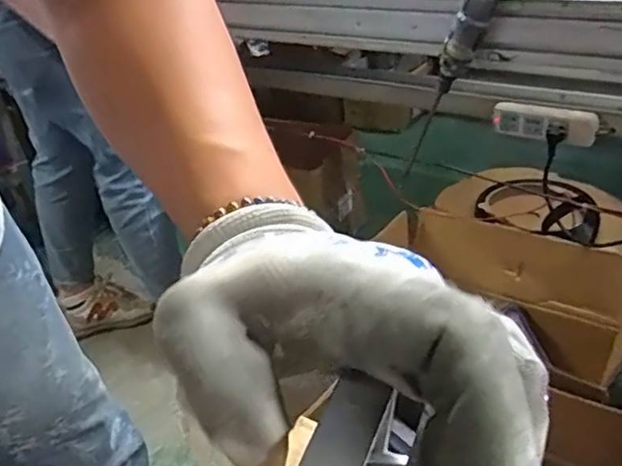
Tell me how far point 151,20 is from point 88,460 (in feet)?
1.543

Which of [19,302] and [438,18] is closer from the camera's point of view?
[19,302]

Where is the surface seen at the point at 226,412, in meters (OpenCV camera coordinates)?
(-0.023, 0.048, 0.158)

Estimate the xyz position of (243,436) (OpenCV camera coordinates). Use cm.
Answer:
(-1.8, 5.5, 15.8)

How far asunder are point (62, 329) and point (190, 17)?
0.376m

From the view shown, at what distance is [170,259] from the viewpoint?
1188 millimetres

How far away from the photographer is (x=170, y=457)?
1060 mm

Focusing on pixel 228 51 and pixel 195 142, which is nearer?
pixel 195 142

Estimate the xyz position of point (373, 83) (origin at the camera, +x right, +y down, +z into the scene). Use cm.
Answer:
(12.6, -30.3, 118.2)

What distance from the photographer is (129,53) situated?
10.99 inches

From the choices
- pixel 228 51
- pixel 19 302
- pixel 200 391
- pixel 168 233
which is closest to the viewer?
pixel 200 391

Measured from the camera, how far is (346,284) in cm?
16.4

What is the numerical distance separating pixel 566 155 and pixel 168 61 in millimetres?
1511

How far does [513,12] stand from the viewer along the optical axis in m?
0.694

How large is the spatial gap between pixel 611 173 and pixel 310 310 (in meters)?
1.501

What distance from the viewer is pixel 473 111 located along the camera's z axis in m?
1.122

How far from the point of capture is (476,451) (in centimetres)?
13.2

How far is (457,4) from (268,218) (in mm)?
610

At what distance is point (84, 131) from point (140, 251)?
10.35 inches

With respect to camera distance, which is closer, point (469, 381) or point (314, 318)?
point (469, 381)

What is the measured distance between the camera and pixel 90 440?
1.916 feet

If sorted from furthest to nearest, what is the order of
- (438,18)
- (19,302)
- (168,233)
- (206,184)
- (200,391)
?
(168,233), (438,18), (19,302), (206,184), (200,391)

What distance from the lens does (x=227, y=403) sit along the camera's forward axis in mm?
158
